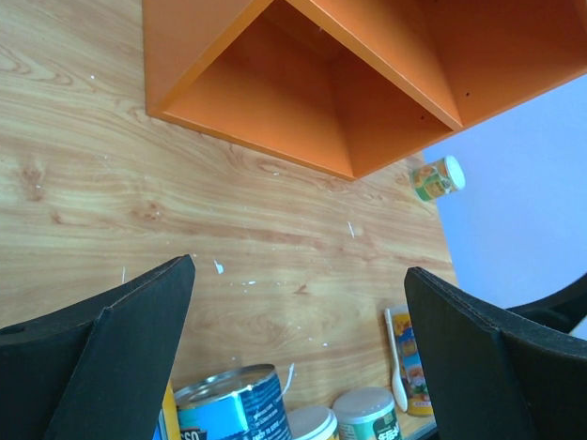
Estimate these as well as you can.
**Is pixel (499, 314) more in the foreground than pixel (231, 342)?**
yes

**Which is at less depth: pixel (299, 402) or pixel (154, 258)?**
pixel (154, 258)

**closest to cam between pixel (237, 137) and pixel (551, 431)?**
pixel (551, 431)

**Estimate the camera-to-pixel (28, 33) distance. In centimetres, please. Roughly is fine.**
about 30 centimetres

